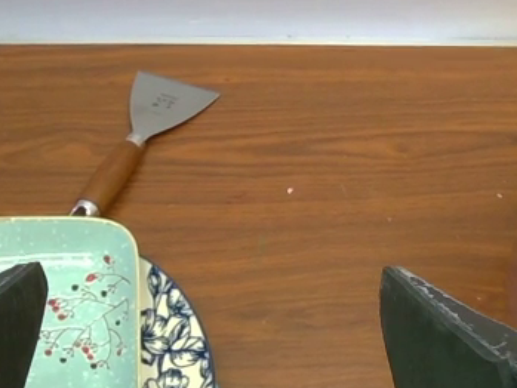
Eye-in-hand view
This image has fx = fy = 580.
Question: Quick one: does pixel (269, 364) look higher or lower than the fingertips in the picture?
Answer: lower

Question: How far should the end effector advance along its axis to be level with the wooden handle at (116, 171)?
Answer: ~25.1 cm

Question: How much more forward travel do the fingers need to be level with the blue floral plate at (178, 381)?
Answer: ~6.4 cm

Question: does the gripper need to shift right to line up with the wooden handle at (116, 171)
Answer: no

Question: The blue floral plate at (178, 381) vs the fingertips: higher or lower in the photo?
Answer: lower

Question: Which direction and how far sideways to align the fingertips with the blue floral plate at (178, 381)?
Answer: left by 3.0 cm

